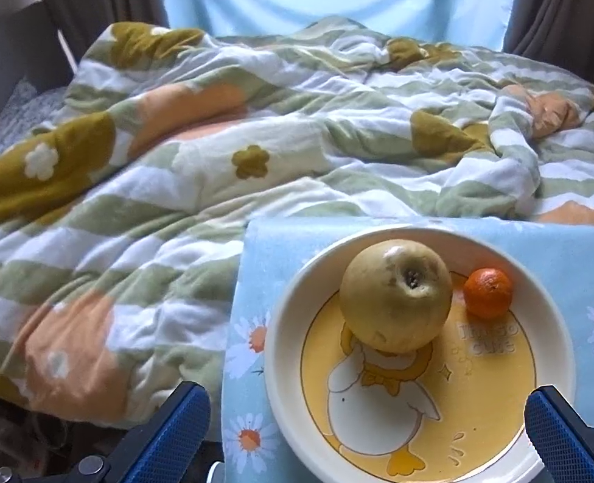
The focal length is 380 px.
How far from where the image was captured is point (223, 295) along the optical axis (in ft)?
1.552

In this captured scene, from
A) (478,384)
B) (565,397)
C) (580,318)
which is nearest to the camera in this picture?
(565,397)

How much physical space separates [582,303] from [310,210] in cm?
39.0

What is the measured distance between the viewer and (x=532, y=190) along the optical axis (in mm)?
542

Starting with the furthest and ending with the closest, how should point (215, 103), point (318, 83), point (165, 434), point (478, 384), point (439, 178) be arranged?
point (318, 83)
point (215, 103)
point (439, 178)
point (478, 384)
point (165, 434)

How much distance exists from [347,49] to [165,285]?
2.651ft

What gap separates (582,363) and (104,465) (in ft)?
0.992

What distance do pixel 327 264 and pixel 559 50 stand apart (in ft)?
4.700

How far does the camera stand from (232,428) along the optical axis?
0.219 metres

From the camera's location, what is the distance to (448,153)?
0.645 m

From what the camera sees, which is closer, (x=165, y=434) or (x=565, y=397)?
(x=165, y=434)

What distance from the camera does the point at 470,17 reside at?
1.176m

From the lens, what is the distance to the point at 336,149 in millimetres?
670

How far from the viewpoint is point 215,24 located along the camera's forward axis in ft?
4.214

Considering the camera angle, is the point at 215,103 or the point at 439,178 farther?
the point at 215,103

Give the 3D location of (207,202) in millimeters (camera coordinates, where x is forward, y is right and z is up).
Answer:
(640, -157, 69)

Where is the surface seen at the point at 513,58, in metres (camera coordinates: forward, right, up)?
(0.998, 0.682, 0.640)

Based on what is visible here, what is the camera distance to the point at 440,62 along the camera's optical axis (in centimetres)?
91.4

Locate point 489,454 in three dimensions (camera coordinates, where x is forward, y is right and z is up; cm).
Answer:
(18.1, 11.4, -13.1)

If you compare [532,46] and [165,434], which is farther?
[532,46]

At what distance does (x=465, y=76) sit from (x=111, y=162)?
0.869m

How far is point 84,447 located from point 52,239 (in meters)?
0.427

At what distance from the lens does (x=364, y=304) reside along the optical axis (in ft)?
0.692
